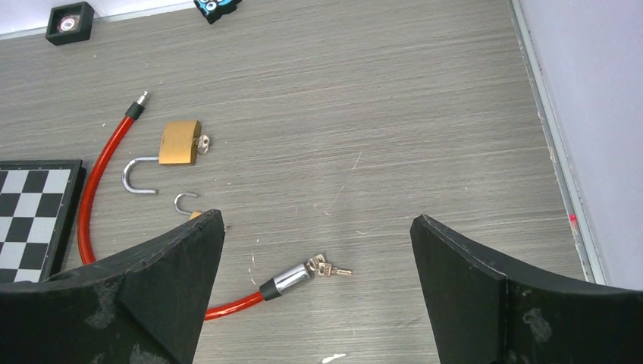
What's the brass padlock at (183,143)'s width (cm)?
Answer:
Roughly 6.9 cm.
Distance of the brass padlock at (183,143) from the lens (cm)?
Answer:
Roughly 46.5 cm.
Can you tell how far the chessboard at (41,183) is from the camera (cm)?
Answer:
Close to 47.6 cm.
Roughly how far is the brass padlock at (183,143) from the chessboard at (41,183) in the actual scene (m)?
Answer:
They're about 0.223 m apart.
